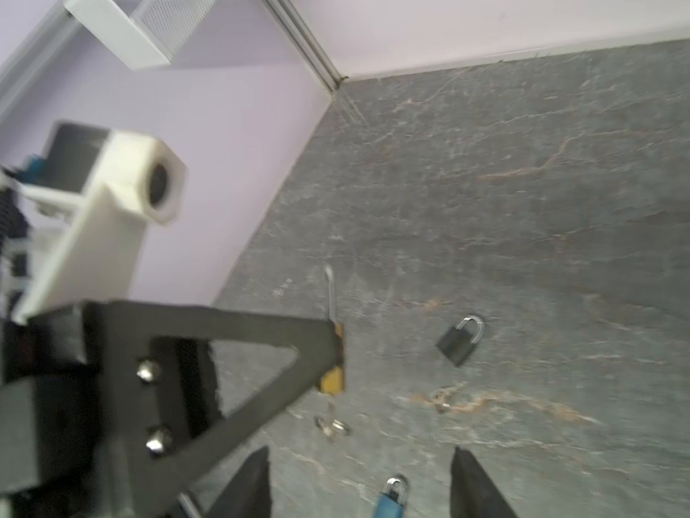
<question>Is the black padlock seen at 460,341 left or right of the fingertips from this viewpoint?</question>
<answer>right</answer>
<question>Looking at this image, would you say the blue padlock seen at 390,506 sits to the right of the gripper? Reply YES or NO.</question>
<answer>YES</answer>
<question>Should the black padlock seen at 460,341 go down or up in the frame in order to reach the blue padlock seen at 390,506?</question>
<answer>down</answer>
